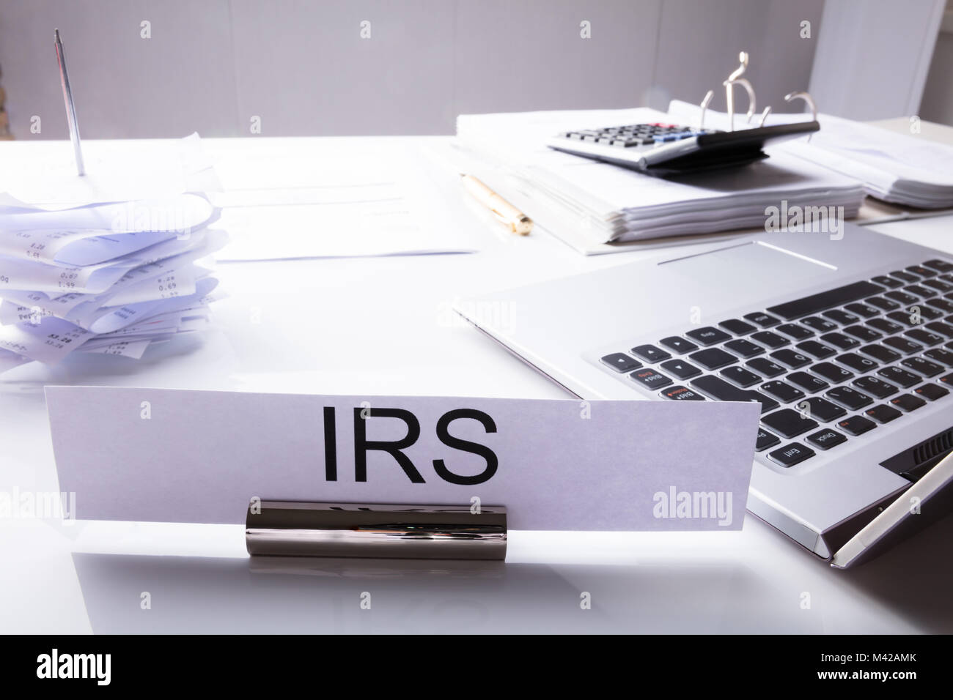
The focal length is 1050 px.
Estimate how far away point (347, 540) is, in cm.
35.2
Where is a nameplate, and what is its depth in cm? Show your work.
Position in the image: (403, 453)
Endpoints: (56, 449), (751, 463)
Apparent span = √((751 - 56)² + (463 - 449)²) = 695 px
Physical span ≈ 23.4 cm
Depth = focal length · physical span / apparent span = 1050 · 23.4 / 695 = 35.4 cm
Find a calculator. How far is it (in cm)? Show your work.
Position in the image: (676, 146)
Endpoints: (546, 144), (819, 129)
Apparent span = √((819 - 546)² + (144 - 129)²) = 273 px
Physical span ≈ 16.8 cm
Depth = focal length · physical span / apparent span = 1050 · 16.8 / 273 = 64.6 cm
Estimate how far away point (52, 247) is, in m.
0.419
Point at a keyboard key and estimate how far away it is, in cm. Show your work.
Position in the image: (825, 300)
Endpoints: (769, 313), (882, 287)
Apparent span = √((882 - 769)² + (313 - 287)²) = 116 px
Physical span ≈ 5.3 cm
Depth = focal length · physical span / apparent span = 1050 · 5.3 / 116 = 48.0 cm
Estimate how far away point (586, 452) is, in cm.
35.5
